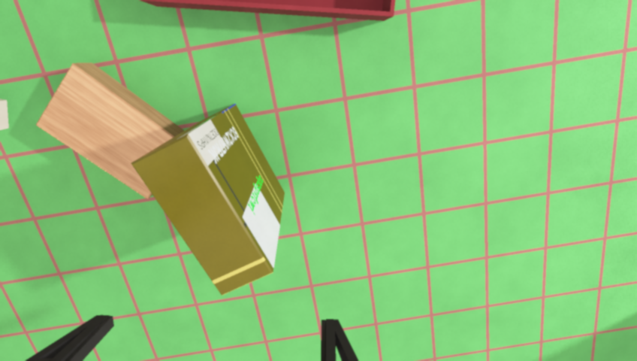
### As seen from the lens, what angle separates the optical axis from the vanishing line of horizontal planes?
71°

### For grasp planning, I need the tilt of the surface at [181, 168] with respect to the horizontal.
0°

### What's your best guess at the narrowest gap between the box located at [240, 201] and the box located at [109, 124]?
0.01 m

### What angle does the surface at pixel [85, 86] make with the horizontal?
0°

